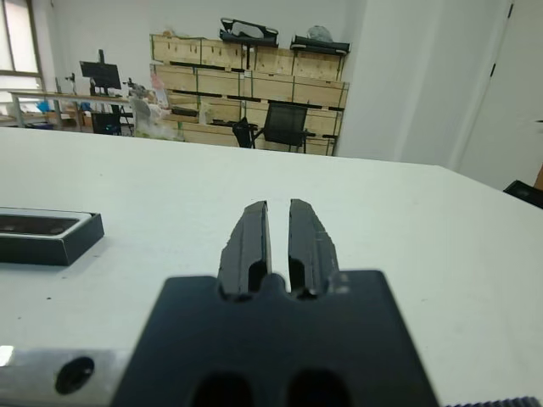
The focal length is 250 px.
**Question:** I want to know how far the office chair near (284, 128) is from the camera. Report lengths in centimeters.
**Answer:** 261.9cm.

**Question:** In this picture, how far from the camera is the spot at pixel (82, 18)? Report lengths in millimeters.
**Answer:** 3110mm.

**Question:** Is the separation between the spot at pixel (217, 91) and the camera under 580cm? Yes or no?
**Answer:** Yes.

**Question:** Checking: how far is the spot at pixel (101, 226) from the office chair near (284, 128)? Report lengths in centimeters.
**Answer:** 258.4cm.

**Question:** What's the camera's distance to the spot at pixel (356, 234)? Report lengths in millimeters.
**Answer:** 274mm.

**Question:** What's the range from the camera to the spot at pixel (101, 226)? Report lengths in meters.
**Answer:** 0.218m.

